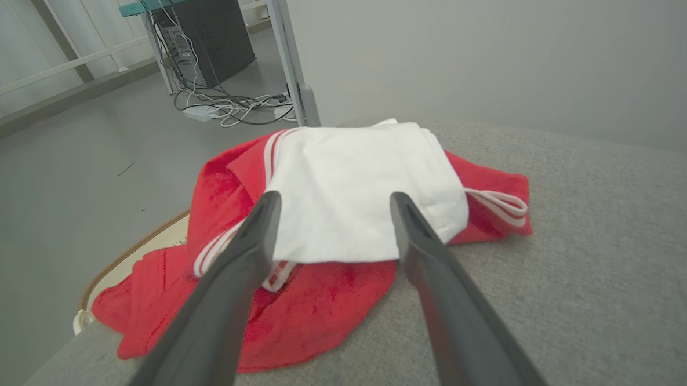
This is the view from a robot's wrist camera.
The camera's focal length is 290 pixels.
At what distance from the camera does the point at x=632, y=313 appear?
Somewhere near 13.0 centimetres.
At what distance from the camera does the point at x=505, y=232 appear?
Somewhere near 17.0 centimetres.
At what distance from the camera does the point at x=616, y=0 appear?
Somewhere near 34.7 centimetres.
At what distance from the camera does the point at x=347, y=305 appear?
Somewhere near 15.2 centimetres.
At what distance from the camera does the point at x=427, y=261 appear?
Somewhere near 7.6 centimetres.
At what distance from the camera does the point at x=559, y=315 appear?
Somewhere near 13.7 centimetres.
